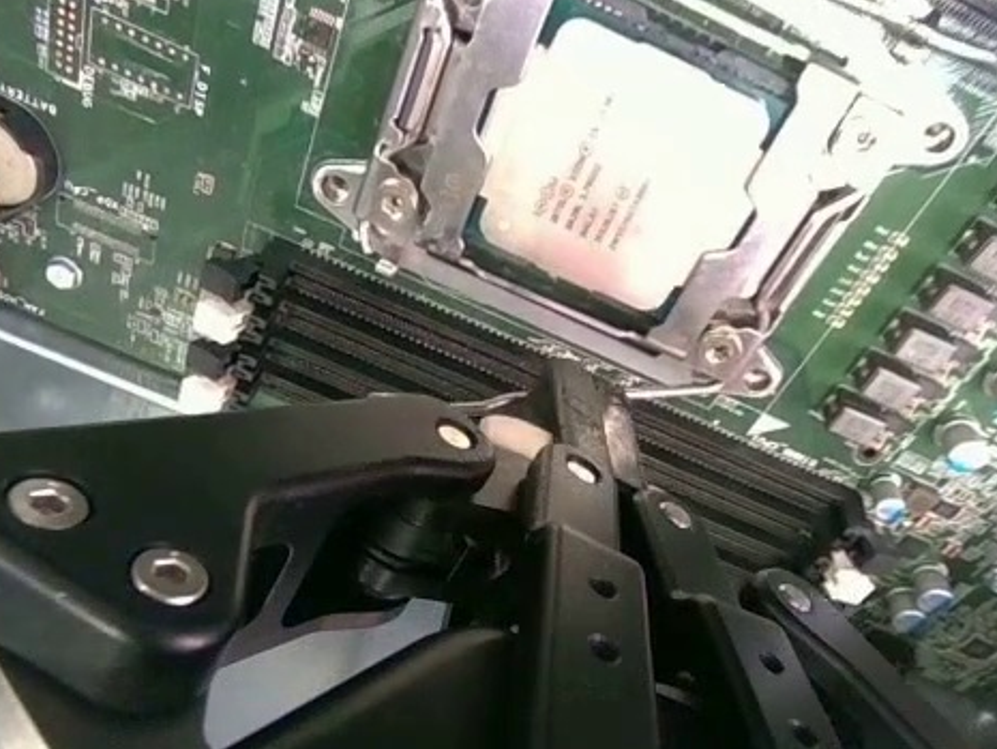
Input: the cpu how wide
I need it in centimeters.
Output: 4.8
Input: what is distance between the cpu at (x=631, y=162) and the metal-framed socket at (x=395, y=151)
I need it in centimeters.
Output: 4.3
